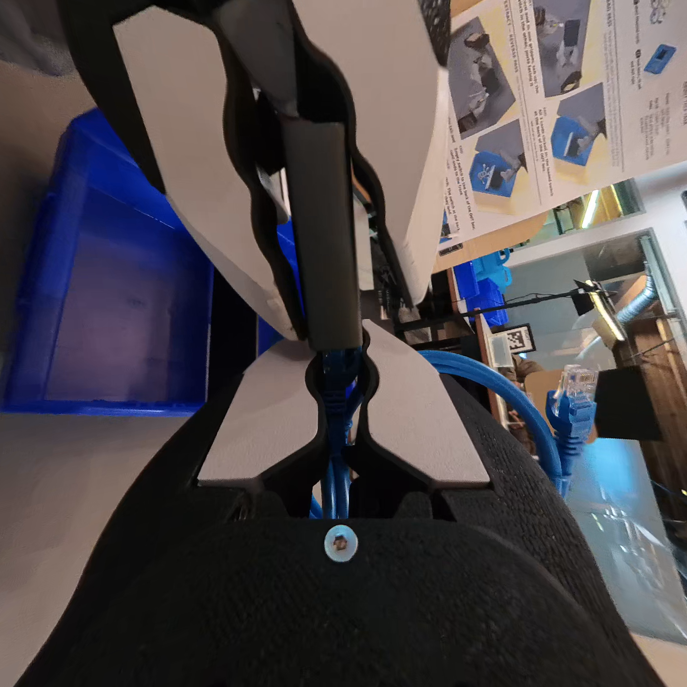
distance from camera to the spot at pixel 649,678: 0.04 metres.
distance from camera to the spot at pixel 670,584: 2.55 metres.
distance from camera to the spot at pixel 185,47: 0.07 metres.
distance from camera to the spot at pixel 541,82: 0.40 metres.
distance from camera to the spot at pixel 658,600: 2.57 metres.
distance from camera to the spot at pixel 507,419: 1.58 metres.
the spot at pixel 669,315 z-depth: 2.91 metres.
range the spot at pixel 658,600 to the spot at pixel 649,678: 4.37 metres.
